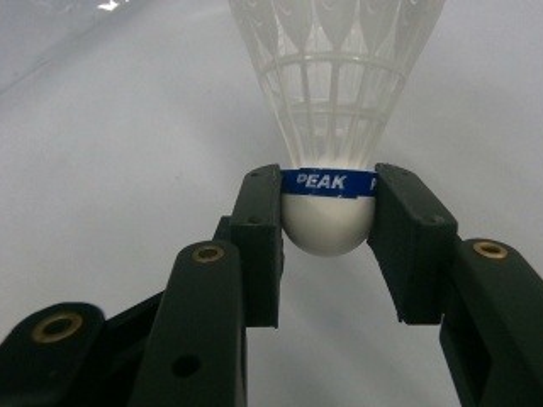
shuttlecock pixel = (328, 214)
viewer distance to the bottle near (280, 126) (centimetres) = Not visible.
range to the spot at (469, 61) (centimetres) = 17.0
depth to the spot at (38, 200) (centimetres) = 17.3
